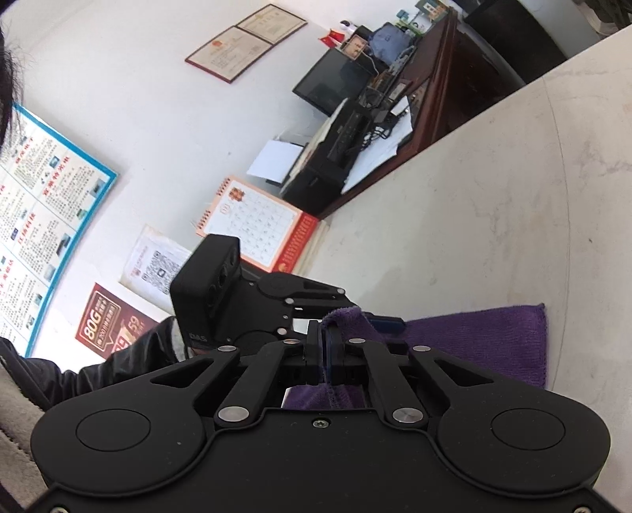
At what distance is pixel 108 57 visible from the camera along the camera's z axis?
1.015 meters

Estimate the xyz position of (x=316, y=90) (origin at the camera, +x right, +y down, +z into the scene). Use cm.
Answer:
(-2.1, -84.0, 128.7)

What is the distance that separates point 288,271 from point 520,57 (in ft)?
4.958

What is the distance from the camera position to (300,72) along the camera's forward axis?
4.714 ft

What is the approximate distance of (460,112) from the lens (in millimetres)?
775

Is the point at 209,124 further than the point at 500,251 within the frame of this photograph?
Yes

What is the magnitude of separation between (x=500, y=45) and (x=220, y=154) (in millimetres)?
1473

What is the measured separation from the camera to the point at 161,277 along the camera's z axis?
2.775 feet

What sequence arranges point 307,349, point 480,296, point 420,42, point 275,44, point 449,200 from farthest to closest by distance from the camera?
point 275,44
point 420,42
point 449,200
point 480,296
point 307,349

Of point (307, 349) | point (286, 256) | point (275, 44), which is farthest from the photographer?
point (275, 44)

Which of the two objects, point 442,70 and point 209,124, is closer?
point 442,70

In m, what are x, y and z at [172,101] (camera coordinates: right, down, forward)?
(-0.710, -0.767, 1.140)

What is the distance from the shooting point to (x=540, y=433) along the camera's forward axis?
0.042 m

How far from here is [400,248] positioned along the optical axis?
36.3 centimetres

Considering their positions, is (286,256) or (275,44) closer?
(286,256)

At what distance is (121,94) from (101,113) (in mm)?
142

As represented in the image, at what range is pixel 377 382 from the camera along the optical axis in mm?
70

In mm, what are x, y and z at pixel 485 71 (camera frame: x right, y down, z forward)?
(846, -980, 1113)

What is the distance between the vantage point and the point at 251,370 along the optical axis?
0.079 metres

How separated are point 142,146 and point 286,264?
3.100 feet

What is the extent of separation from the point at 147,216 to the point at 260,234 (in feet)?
2.187

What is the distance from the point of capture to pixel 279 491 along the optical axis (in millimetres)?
37

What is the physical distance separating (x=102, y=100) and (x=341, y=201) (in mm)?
1299
